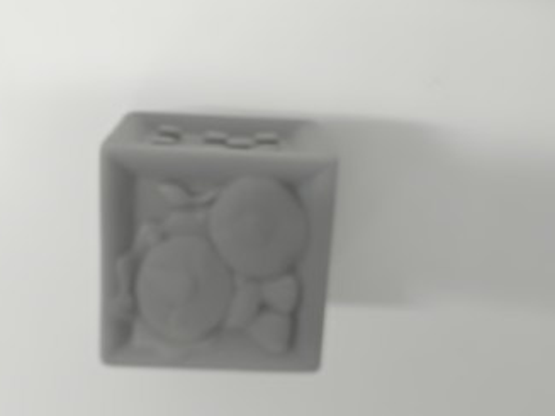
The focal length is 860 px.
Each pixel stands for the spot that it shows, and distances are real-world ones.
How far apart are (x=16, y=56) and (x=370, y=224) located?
0.365 feet

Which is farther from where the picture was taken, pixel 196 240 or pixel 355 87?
pixel 355 87

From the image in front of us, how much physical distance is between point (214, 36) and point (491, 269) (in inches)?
4.17

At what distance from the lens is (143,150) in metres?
0.194

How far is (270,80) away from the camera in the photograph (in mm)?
243

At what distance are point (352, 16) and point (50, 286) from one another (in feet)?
0.383

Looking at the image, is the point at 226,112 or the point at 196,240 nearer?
the point at 196,240

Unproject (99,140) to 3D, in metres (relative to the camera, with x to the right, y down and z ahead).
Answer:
(-0.051, -0.019, 0.244)

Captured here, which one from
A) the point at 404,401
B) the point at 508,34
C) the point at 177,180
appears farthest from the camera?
the point at 404,401

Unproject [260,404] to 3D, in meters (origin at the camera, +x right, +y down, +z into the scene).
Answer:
(-0.005, 0.061, 0.265)

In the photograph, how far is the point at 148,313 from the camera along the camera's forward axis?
20.3 centimetres

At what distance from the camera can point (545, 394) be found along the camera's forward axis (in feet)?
0.885

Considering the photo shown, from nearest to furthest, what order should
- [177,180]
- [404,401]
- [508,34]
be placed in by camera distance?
[177,180]
[508,34]
[404,401]

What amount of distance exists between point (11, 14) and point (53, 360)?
0.335 ft

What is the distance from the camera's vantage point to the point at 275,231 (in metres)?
0.201

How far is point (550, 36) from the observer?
245 millimetres

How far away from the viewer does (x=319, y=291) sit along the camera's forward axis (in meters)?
0.205

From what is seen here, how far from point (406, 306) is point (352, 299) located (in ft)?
0.054

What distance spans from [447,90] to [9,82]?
0.122 meters

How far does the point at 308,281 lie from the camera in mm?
204

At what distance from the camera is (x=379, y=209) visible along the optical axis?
0.831 ft

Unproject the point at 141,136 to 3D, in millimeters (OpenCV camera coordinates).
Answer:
(-36, -19, 229)

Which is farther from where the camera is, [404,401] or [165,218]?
[404,401]
